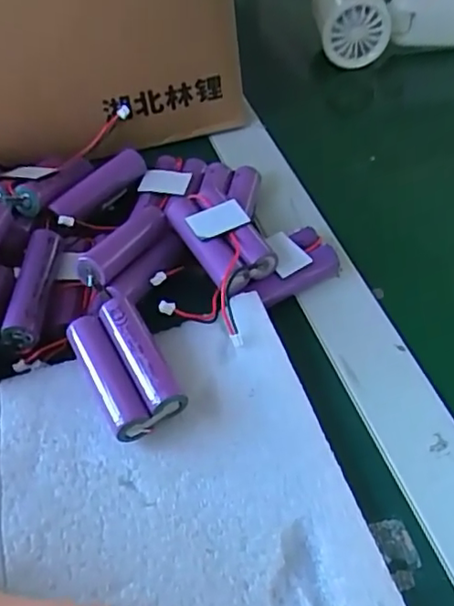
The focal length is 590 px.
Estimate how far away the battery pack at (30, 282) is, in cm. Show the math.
Edges: (50, 230), (16, 349)
Physical span ≈ 6.5 cm
Span in the image = √((50 − 16)² + (349 − 230)²) = 124 px
Distance = focal length × physical span / span in the image = 590 × 6.5 / 124 = 30.9 cm
